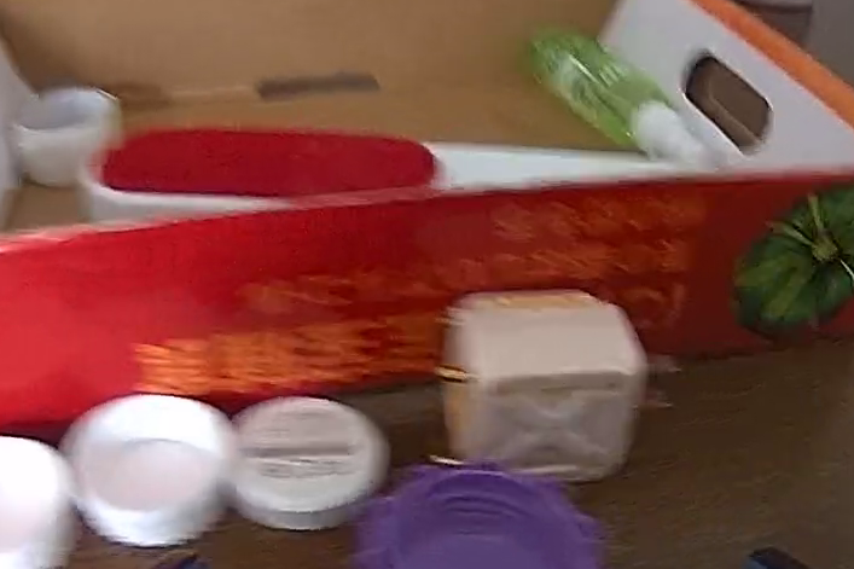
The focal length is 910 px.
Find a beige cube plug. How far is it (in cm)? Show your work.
Position in the image: (545, 396)
Edge pixels: (444, 362), (643, 400)
Span in pixels = √((643 - 444)² + (400 - 362)²) = 203 px
Actual span ≈ 5.1 cm
Distance from the camera = focal length × actual span / span in pixels = 910 × 5.1 / 203 = 22.9 cm
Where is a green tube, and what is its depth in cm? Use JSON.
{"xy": [599, 92], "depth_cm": 38.7}
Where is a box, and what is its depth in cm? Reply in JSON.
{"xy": [267, 318], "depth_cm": 22.7}
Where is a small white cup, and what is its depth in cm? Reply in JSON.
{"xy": [68, 131], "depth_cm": 32.4}
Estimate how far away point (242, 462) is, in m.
0.22
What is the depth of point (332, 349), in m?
0.24
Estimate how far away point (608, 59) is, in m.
0.40
